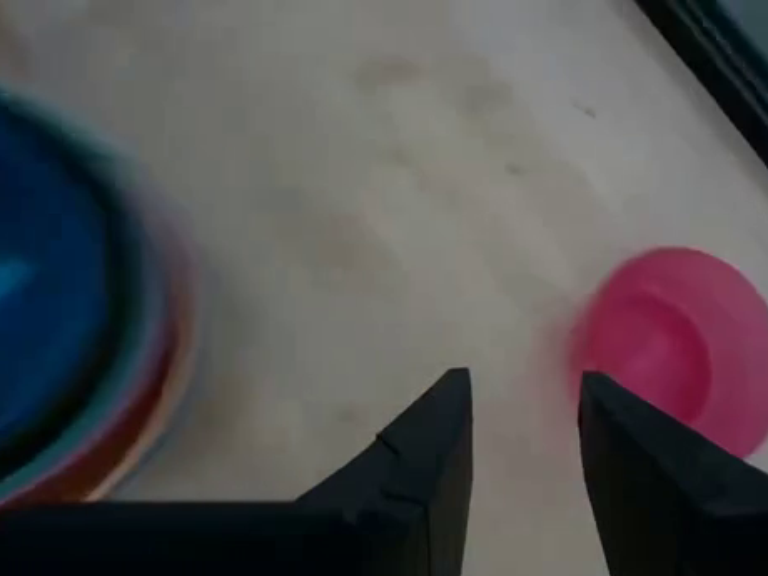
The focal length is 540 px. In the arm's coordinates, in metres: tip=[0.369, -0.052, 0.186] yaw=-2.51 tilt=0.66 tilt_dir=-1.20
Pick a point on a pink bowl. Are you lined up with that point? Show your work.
Pink bowl: pixel (680, 353)
Where the gripper would land, going straight down: (414, 433)
Gap right in the image ≈ 0.164 m
Gap up in the image ≈ 0.051 m
Image right, in the arm's axes = (cos(yaw), sin(yaw)) = (cos(-2.51), sin(-2.51)) = (-0.807, -0.590)
Image up, in the arm's axes = (-sin(yaw), cos(yaw)) = (0.590, -0.807)
Move = gap right × image right + gap up × image up = 0.164 × (-0.807, -0.590) + 0.051 × (0.590, -0.807) = (-0.102, -0.138) m
Target = tip + move = (0.369, -0.052) + (-0.102, -0.138) = (0.267, -0.190) m
Length of the move = √((-0.102)² + (-0.138)²) = 0.172 m
Lined up (within 0.02 m)? 0.172 ≥ 0.02, so no
